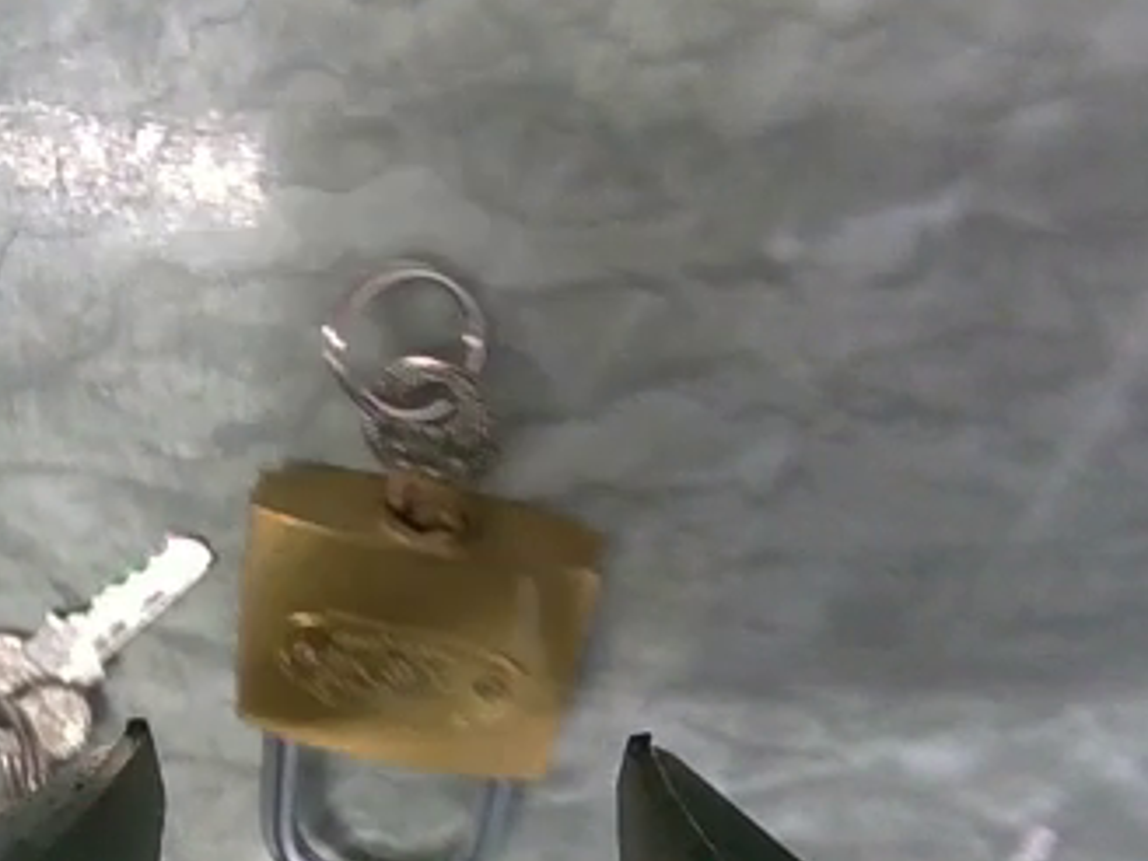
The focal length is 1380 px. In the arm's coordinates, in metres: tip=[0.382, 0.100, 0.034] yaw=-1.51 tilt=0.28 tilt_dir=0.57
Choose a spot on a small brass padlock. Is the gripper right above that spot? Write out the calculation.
Small brass padlock: pixel (418, 607)
Going straight down, the gripper lands at: (392, 730)
Gap right in the image ≈ 0.003 m
Gap up in the image ≈ 0.016 m
Image right, in the arm's axes = (cos(yaw), sin(yaw)) = (cos(-1.51), sin(-1.51)) = (0.061, -0.998)
Image up, in the arm's axes = (-sin(yaw), cos(yaw)) = (0.998, 0.061)
Move = gap right × image right + gap up × image up = 0.003 × (0.061, -0.998) + 0.016 × (0.998, 0.061) = (0.016, -0.002) m
New position = tip + move = (0.382, 0.100) + (0.016, -0.002) = (0.398, 0.098) m
Length of the move = √(0.016² + (-0.002)²) = 0.016 m
Lined up (within 0.02 m)? 0.016 < 0.02, so yes
